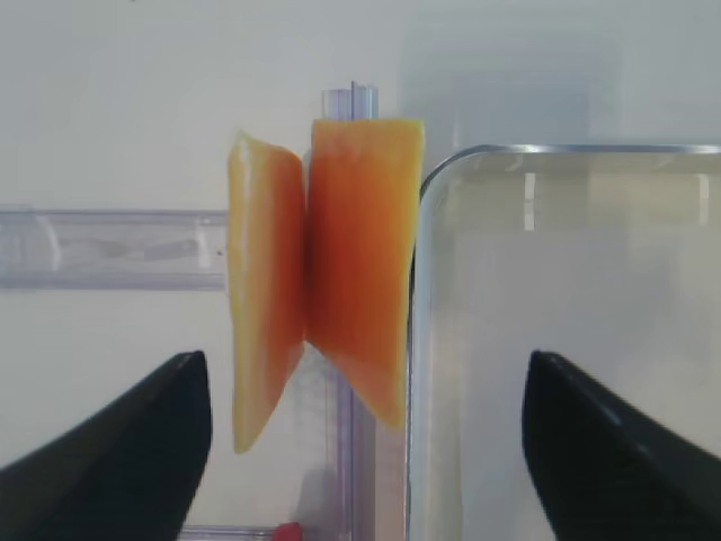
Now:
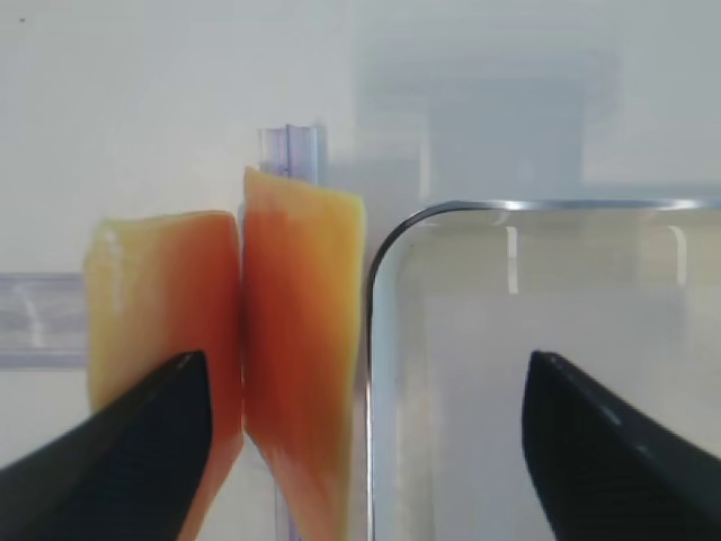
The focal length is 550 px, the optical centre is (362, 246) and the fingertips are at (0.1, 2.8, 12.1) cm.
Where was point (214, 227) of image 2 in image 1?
[293, 165]
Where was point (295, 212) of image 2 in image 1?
[363, 145]
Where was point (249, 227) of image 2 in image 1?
[316, 169]
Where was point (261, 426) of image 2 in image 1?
[323, 334]
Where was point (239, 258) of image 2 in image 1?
[305, 198]
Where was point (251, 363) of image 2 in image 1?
[315, 283]
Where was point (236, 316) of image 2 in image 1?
[303, 243]
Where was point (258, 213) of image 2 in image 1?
[326, 155]
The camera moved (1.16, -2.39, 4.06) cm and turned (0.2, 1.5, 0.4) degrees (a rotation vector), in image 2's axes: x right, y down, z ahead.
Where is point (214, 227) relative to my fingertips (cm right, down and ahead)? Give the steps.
Match in image 1: (293, 165)
Lens distortion: small
With the camera's turn undone = (293, 165) rotated by (-0.2, -1.5, -0.4) degrees = (278, 167)
Parallax in x = 278 - 214 = 64 px
Pixels from centre = 278 - 362 = -84 px
Depth = (focal length * move right - pixels from centre * move ahead) / parallax = (550 * 1.16 - (-84) * 4.06) / 64 = (638 - (-341.04)) / 64 = 979.04 / 64 = 15.3 cm
Right of the camera = (x - centre x) * depth / focal length = (214 - 362) * 15.3 / 550 = -4.1 cm
Down from the camera = (y - centre y) * depth / focal length = (227 - 246) * 15.3 / 550 = -0.5 cm
From the fingertips = (right, down, depth) - fingertips = (-4.1, -0.5, 15.3) - (0.1, 2.8, 12.1) = (-4.2, -3.3, 3.2) cm
Between the fingers? no
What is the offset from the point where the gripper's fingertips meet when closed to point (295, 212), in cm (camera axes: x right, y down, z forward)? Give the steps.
Match in image 1: (363, 145)
Lens distortion: small
With the camera's turn undone = (363, 145) rotated by (-0.2, -1.5, -0.4) degrees = (348, 147)
Parallax in y = 147 - 212 = -65 px
Pixels from centre = 147 - 246 = -99 px
Depth = (focal length * move down - pixels from centre * move ahead) / parallax = (550 * (-2.39) - (-99) * 4.06) / (-65) = (-1314.5 - (-401.94)) / (-65) = -912.56 / (-65) = 14.0 cm
Right of the camera = (x - centre x) * depth / focal length = (295 - 362) * 14.0 / 550 = -1.7 cm
Down from the camera = (y - centre y) * depth / focal length = (212 - 246) * 14.0 / 550 = -0.9 cm
From the fingertips = (right, down, depth) - fingertips = (-1.7, -0.9, 14.0) - (0.1, 2.8, 12.1) = (-1.8, -3.7, 1.9) cm
Between the fingers? no
